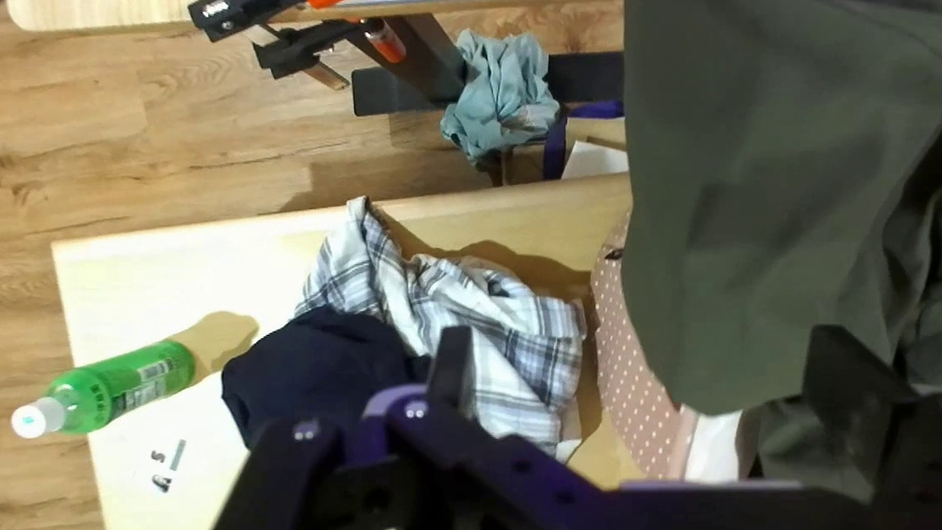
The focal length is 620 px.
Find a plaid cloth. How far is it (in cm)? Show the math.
Pixel: (427, 294)
Edges: (317, 260), (575, 389)
Size in pixels = sqrt((575 - 317)^2 + (389 - 260)^2) = 288 px
Actual size: about 33.0 cm
Depth = focal length * actual size / size in pixels = 620 * 33.0 / 288 = 71.0 cm
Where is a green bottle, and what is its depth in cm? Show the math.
Pixel: (105, 388)
Edges: (11, 424), (194, 363)
Size in pixels = sqrt((194 - 11)^2 + (424 - 363)^2) = 193 px
Actual size: about 19.7 cm
Depth = focal length * actual size / size in pixels = 620 * 19.7 / 193 = 63.3 cm
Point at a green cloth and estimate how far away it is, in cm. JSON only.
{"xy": [844, 118], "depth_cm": 21.6}
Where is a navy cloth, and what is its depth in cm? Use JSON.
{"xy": [319, 365], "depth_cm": 67.5}
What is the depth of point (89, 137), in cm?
119.7
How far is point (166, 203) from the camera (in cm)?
120.5
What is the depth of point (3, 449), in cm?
129.1
